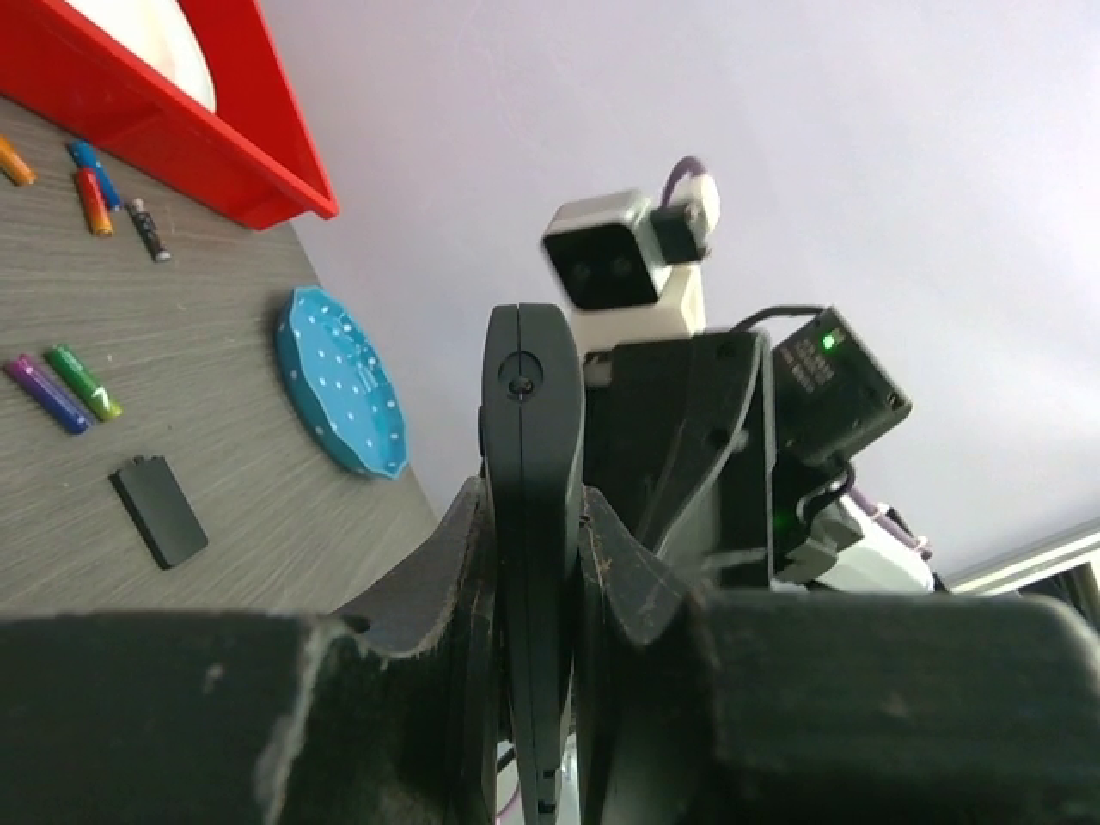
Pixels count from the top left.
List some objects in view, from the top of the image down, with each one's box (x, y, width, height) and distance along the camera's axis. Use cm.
red box: [0, 0, 339, 229]; 48.6 cm
white plate: [65, 0, 152, 112]; 51.1 cm
blue marker: [67, 139, 55, 72]; 40.9 cm
orange marker: [74, 168, 39, 69]; 39.8 cm
black marker: [127, 198, 45, 65]; 44.1 cm
blue plate: [277, 287, 130, 191]; 63.3 cm
green marker: [45, 345, 77, 76]; 32.6 cm
purple marker: [3, 354, 88, 81]; 30.1 cm
black rectangular eraser: [110, 457, 98, 112]; 34.9 cm

